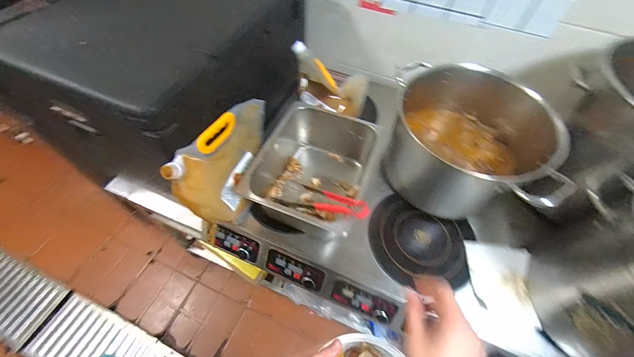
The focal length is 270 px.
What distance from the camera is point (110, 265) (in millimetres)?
1455

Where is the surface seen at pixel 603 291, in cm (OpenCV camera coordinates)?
(50.4, 19.8, 47.7)

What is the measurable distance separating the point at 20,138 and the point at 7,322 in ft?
2.832

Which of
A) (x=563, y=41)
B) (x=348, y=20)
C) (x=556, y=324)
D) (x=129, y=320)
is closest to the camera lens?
(x=556, y=324)

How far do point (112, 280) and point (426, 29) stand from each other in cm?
183.0

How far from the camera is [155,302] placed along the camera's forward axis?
4.482 ft

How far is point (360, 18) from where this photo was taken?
36.34 inches

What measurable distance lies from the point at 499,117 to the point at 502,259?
0.388 metres

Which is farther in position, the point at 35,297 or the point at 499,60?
the point at 35,297

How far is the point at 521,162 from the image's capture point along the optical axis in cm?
75.0

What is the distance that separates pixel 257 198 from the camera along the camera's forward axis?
1.953ft

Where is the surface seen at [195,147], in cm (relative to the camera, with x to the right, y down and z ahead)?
(-23.4, -6.0, 52.4)

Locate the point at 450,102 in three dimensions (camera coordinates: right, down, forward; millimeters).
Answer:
(401, -227, 812)

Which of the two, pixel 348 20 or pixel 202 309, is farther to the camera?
pixel 202 309

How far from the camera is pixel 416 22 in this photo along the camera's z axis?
2.848 ft

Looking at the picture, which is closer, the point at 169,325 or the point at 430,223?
the point at 430,223

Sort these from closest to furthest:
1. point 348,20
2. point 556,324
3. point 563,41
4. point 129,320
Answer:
1. point 556,324
2. point 563,41
3. point 348,20
4. point 129,320

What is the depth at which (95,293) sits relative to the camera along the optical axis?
137.6 centimetres

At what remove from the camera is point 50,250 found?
1.603 meters

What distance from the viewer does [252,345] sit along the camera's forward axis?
4.311ft

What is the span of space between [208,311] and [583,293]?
4.696ft

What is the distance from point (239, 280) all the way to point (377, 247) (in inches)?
39.58

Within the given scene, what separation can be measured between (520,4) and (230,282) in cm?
160.4
